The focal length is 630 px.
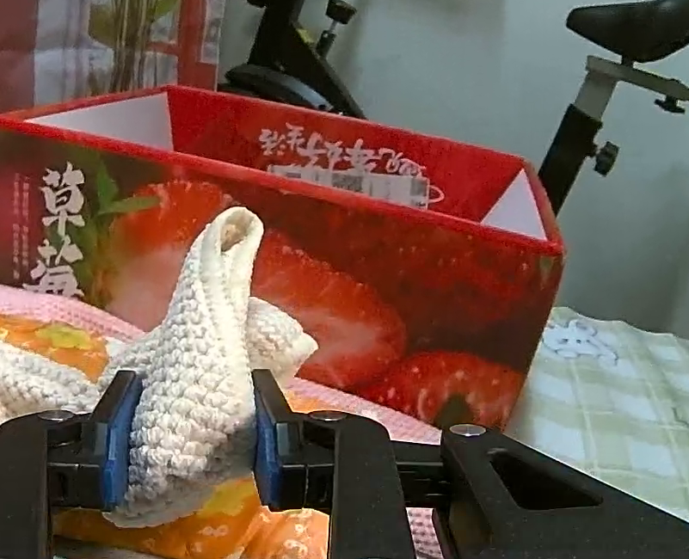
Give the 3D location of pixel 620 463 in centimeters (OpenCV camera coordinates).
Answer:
(17.2, 11.0, 35.4)

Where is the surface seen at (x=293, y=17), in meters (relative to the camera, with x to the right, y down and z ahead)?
(-0.080, -0.489, 1.139)

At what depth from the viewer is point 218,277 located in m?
0.136

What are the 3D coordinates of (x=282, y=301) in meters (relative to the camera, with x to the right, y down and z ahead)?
(-0.029, 0.010, 0.300)

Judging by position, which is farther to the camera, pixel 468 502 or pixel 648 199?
pixel 648 199

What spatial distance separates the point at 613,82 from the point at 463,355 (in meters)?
0.814

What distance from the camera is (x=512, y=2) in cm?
121.9

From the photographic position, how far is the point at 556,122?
124.6cm

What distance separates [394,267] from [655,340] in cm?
38.6

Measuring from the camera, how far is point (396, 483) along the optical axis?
0.081 metres

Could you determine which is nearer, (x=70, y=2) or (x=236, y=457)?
(x=236, y=457)

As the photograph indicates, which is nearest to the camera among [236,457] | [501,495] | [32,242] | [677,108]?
[501,495]

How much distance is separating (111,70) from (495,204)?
67.2 centimetres

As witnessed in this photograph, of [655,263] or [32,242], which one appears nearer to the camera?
[32,242]

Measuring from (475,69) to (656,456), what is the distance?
1.078m

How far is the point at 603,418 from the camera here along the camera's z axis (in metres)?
0.400

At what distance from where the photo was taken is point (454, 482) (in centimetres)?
8.8

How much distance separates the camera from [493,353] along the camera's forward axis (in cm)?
28.7

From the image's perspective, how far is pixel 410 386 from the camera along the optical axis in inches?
11.87

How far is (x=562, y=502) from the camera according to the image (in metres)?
0.080

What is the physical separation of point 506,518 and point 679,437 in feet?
1.288

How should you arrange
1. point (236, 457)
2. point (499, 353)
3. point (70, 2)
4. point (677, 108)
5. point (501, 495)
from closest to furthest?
point (501, 495)
point (236, 457)
point (499, 353)
point (70, 2)
point (677, 108)

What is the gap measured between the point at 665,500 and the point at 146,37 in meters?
0.935
